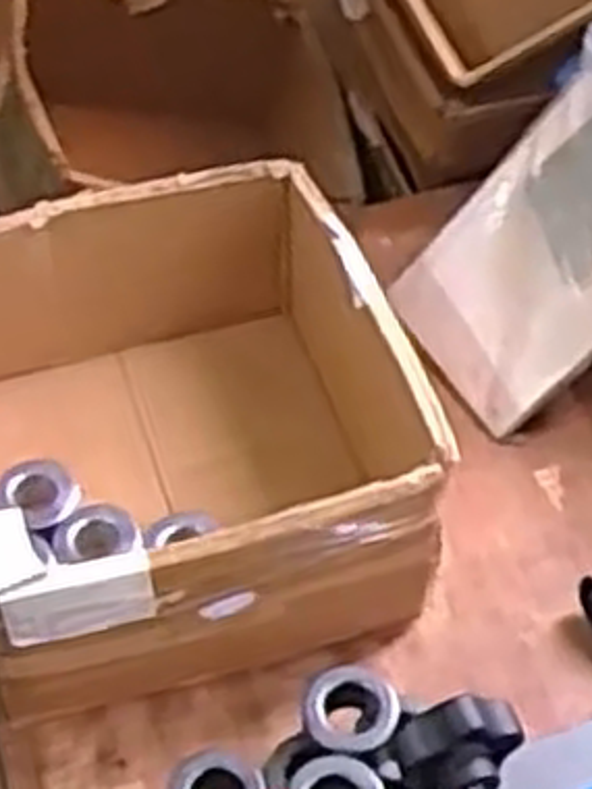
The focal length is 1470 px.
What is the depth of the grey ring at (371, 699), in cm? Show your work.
Edge pixels: (302, 710), (402, 710)
Actual size ~ 6.4 cm
Apparent size = 402 - 302 = 100 px
Depth = focal length * actual size / apparent size = 1470 * 6.4 / 100 = 94.1 cm
